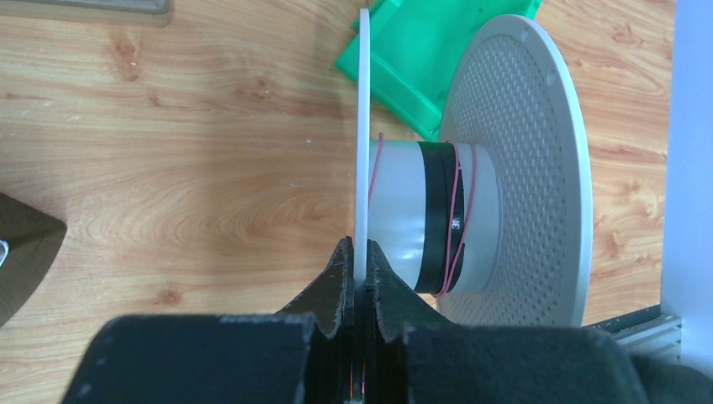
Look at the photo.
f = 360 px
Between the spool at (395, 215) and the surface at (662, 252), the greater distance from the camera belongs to the surface at (662, 252).
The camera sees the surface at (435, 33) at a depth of 366 millimeters.
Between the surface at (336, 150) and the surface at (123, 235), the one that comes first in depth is the surface at (123, 235).
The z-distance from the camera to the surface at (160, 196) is 259 millimeters.
